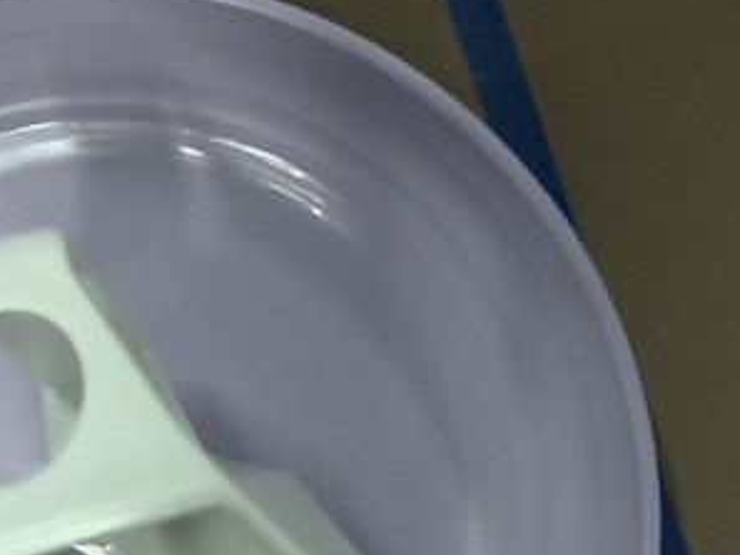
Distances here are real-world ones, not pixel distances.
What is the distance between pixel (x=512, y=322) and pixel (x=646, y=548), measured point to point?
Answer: Estimated: 47 mm.
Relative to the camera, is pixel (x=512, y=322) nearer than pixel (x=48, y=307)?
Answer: Nope
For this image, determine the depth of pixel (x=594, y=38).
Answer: Roughly 231 mm.
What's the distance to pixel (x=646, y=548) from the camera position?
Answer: It's about 208 mm away.
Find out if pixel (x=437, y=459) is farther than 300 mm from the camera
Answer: Nope
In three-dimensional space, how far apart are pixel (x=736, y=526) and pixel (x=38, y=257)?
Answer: It comes to 162 mm.
